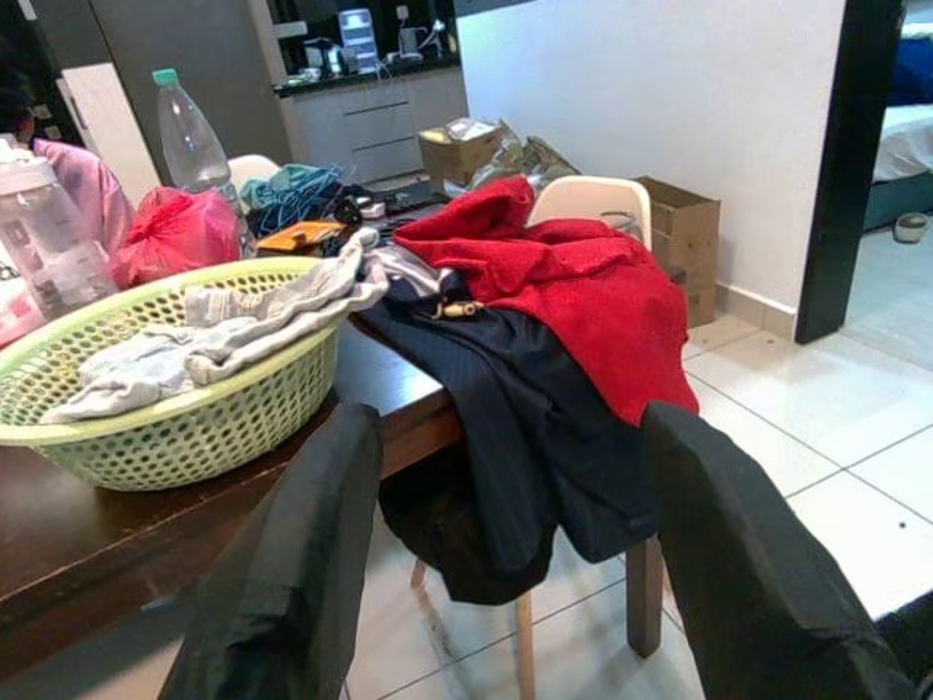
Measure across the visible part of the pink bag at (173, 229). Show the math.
Physical span ≈ 13.8 cm
Opposite edges: (124, 242), (234, 214)
Span in pixels = √((234 − 124)² + (242 − 214)²) = 114 px
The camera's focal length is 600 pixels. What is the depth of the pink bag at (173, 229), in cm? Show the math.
Distance from the camera = focal length × physical span / span in pixels = 600 × 13.8 / 114 = 72.6 cm
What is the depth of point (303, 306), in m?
0.403
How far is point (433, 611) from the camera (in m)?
1.103
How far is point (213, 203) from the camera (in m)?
0.771
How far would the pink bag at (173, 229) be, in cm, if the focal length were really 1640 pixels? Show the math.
Distance from the camera = focal length × physical span / span in pixels = 1640 × 13.8 / 114 = 198.5 cm
